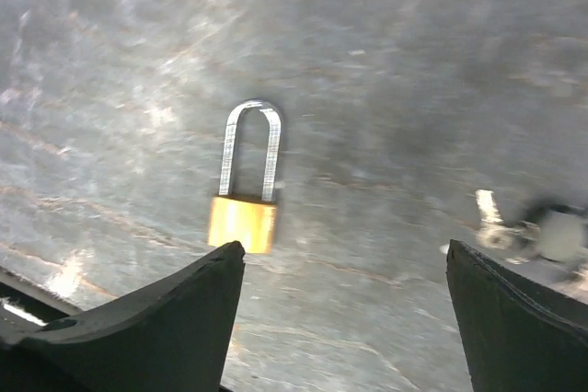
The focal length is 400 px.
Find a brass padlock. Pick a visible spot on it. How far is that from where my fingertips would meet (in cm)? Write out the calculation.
Where the fingertips would meet: pixel (344, 249), depth ~ 14.9 cm
Brass padlock: pixel (242, 215), depth ~ 19.0 cm
Ahead = object depth - fingertip depth = 19.0 - 14.9 = 4.1 cm
Right of the fingertips ~ -4.9 cm
Down from the fingertips ~ -1.1 cm
Total distance = sqrt(ahead**2 + right**2 + down**2) = sqrt(4.1**2 + (-4.9)**2 + (-1.1)**2) = 6.5 cm
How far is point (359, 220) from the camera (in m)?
0.207
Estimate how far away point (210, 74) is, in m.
0.180
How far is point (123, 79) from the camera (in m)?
0.179
